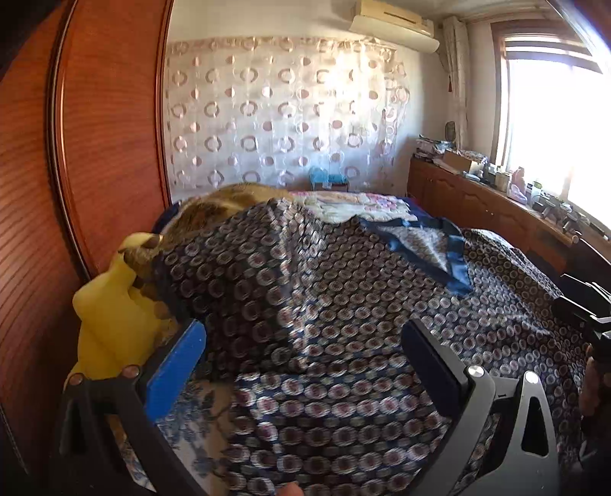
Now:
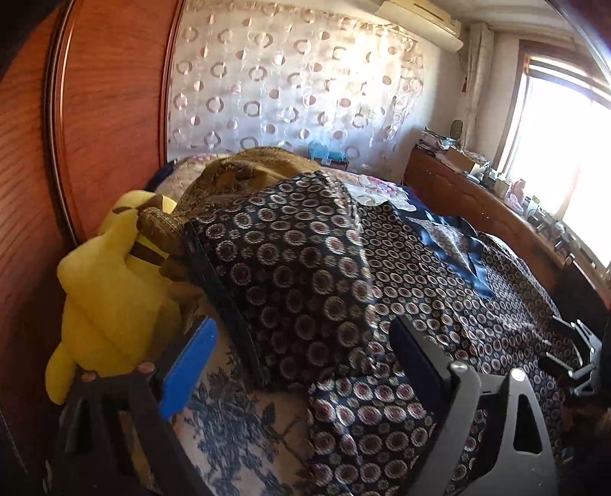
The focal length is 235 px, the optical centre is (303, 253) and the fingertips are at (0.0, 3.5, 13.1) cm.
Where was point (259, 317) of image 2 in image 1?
[204, 321]
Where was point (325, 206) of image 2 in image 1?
[261, 229]
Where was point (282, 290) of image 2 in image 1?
[217, 299]
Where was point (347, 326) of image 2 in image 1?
[260, 325]
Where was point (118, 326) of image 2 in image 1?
[122, 345]
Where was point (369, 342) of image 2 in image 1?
[287, 340]
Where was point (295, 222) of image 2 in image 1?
[230, 245]
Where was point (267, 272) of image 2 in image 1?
[205, 286]
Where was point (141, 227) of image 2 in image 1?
[127, 262]
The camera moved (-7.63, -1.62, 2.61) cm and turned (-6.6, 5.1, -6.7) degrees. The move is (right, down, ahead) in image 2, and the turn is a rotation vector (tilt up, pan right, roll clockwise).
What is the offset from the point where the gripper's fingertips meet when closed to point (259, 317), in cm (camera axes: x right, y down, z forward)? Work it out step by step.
Match in image 1: (204, 321)
Lens distortion: too large to triangulate
Depth by eye ≈ 14.5 cm
Right of the camera ≈ -2.8 cm
Down from the camera ≈ 4.1 cm
Offset = (right, down, depth) - fingertips = (-2.8, 4.1, 14.5) - (0.0, 3.5, 13.1) = (-2.8, 0.6, 1.4) cm
Between the fingers? maybe
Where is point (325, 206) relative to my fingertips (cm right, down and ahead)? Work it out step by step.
Match in image 1: (261, 229)
Lens distortion: small
With the camera's turn undone = (261, 229) rotated by (6.6, -5.1, 6.7) degrees = (243, 194)
Shift in x = 243 - 325 = -82 px
Pixels from centre = 243 - 303 = -60 px
Depth = (focal length * move right - pixels from centre * move ahead) / shift = (235 * (-7.63) - (-60) * 2.61) / (-82) = (-1793.05 - (-156.6)) / (-82) = -1636.45 / (-82) = 20.0 cm
Right of the camera = (x - centre x) * depth / focal length = (325 - 303) * 20.0 / 235 = 1.9 cm
Down from the camera = (y - centre y) * depth / focal length = (206 - 253) * 20.0 / 235 = -4.0 cm
Offset = (right, down, depth) - fingertips = (1.9, -4.0, 20.0) - (0.0, 3.5, 13.1) = (1.9, -7.5, 6.9) cm
Between the fingers? no
